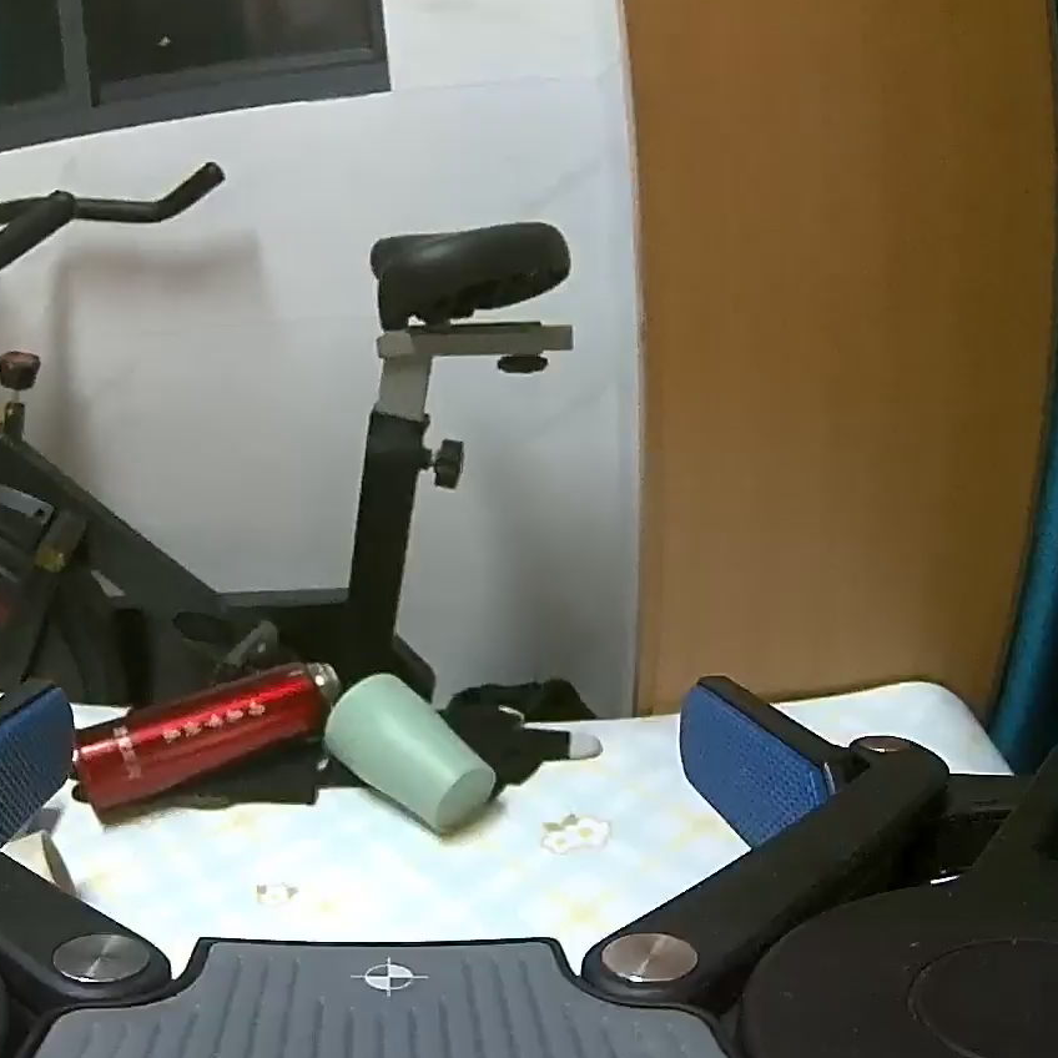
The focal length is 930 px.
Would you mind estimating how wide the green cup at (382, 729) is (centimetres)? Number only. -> 6.4
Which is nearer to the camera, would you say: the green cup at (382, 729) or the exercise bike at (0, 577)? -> green cup
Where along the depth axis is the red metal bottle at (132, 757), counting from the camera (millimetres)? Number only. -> 591
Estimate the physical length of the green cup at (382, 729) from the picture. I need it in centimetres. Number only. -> 11.9
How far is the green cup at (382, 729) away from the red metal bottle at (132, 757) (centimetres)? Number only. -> 17.1
